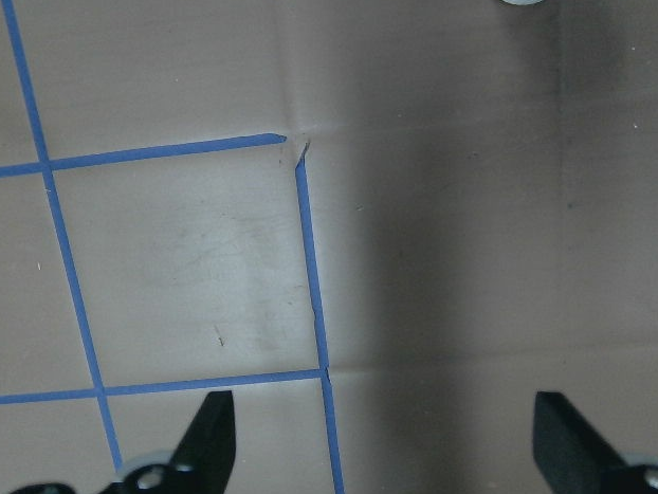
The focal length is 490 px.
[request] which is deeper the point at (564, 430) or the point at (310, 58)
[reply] the point at (310, 58)
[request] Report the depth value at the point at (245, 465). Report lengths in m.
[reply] approximately 0.531 meters
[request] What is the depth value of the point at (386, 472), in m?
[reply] approximately 0.526 meters
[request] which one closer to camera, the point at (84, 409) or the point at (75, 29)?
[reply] the point at (75, 29)
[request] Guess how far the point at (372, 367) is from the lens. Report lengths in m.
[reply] approximately 0.498 meters
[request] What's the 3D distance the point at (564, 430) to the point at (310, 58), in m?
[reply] approximately 0.380 meters
